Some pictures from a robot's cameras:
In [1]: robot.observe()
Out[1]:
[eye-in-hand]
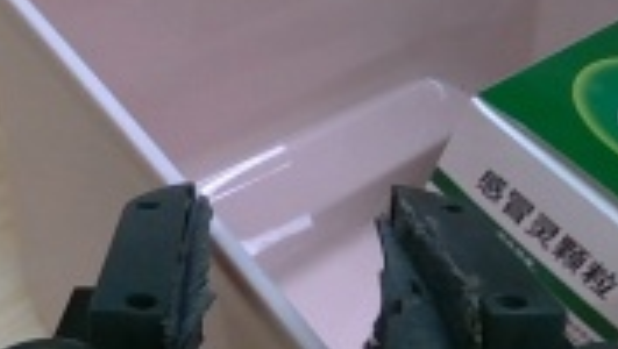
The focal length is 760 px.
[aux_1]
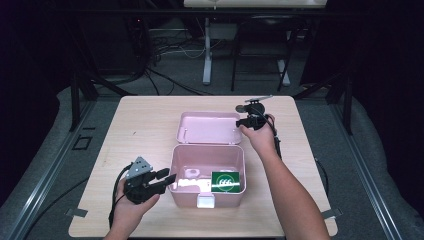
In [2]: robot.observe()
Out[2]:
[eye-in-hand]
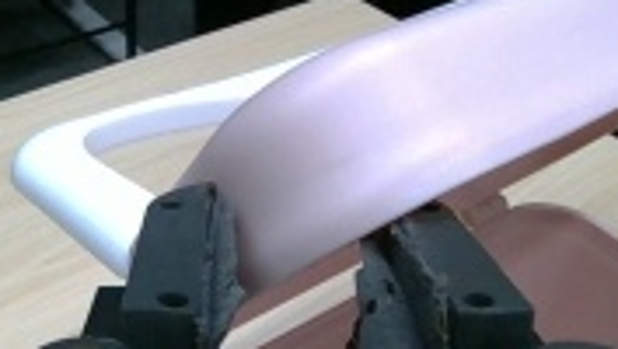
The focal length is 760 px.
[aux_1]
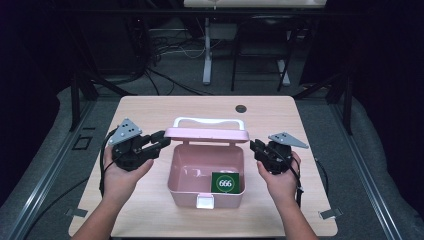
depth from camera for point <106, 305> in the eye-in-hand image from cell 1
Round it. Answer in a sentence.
It's 7 cm away.
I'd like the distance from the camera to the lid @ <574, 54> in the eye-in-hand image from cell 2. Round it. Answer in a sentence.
That's 12 cm.
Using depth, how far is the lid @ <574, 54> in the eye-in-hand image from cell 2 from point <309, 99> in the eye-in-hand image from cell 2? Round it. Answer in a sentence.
I get 4 cm.
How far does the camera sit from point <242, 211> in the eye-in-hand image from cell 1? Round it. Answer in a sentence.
It's about 27 cm away.
